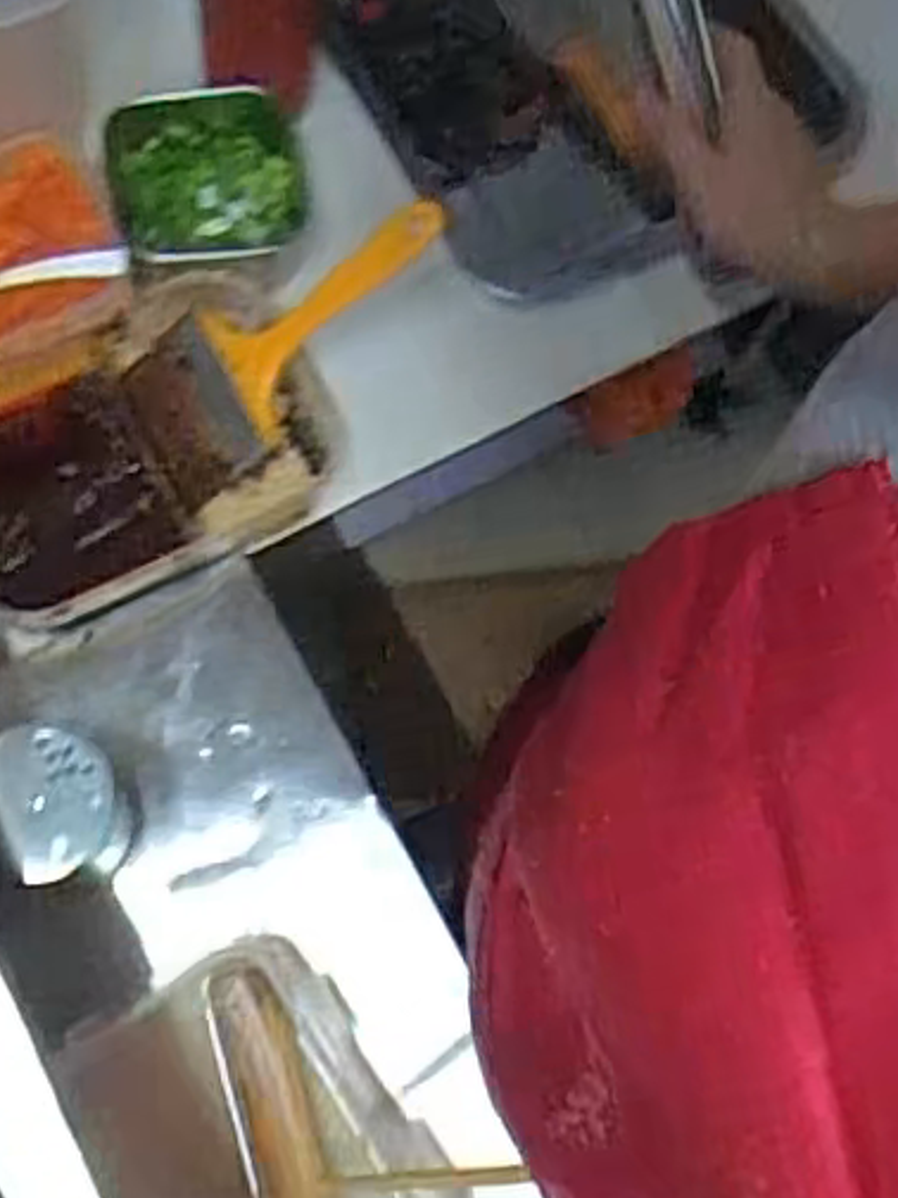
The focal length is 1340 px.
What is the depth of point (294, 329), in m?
0.656
